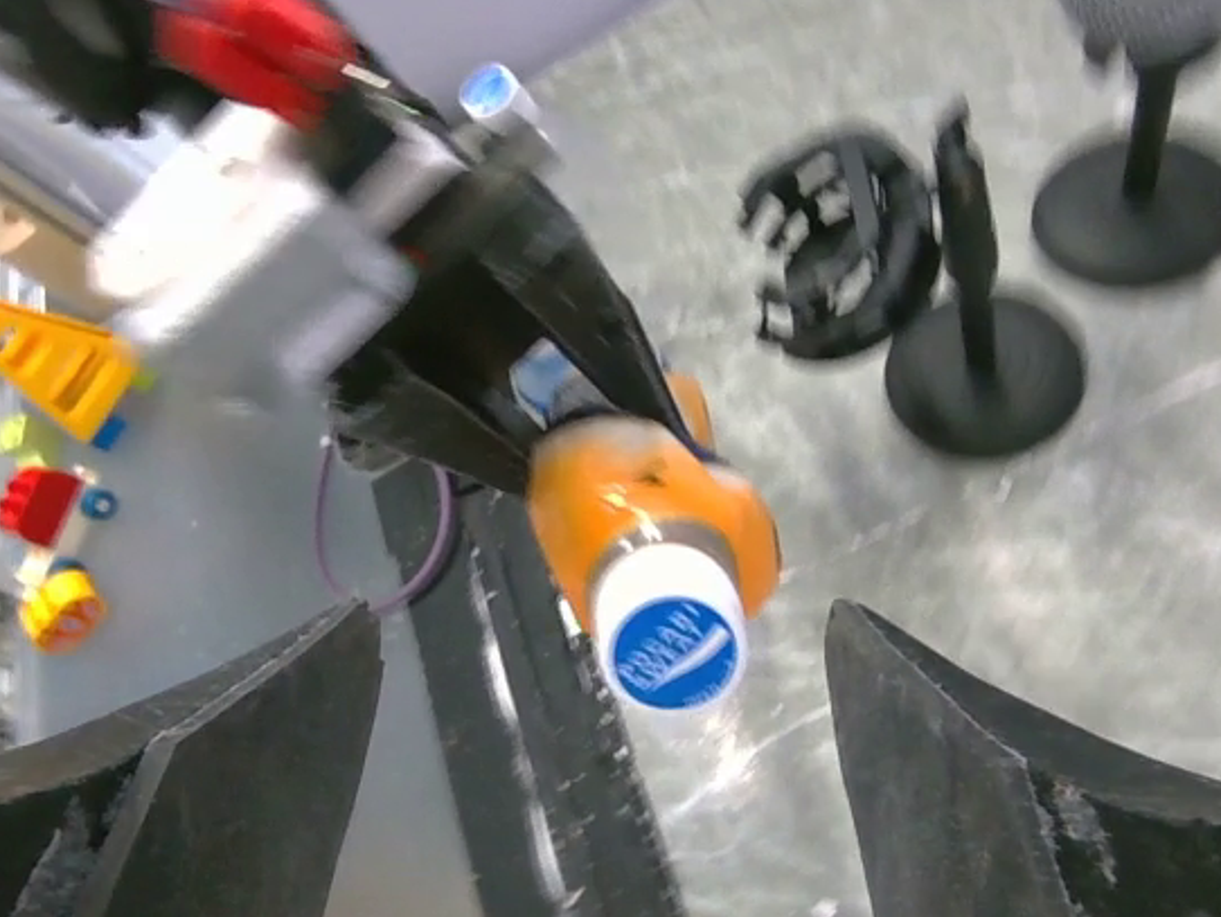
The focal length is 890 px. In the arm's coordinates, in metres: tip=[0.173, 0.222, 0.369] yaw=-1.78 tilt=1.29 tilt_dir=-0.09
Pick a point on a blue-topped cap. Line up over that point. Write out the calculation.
Blue-topped cap: at (674, 625)
Spot straight below the gripper: (657, 647)
Error right in the picture ≈ 0.003 m
Error up in the picture ≈ 0.005 m
Picture right, in the arm's axes = (cos(yaw), sin(yaw)) = (cos(-1.78), sin(-1.78)) = (-0.208, -0.978)
Picture up, in the arm's axes = (-sin(yaw), cos(yaw)) = (0.978, -0.208)
Move = error right * picture right + error up * picture up = 0.003 * (-0.208, -0.978) + 0.005 * (0.978, -0.208) = (0.004, -0.004) m
New position = tip + move = (0.173, 0.222) + (0.004, -0.004) = (0.177, 0.218) m
Distance to move = sqrt(0.004^2 + (-0.004)^2) = 0.006 m
Lined up already (within 0.02 m)? 0.006 < 0.02, so yes
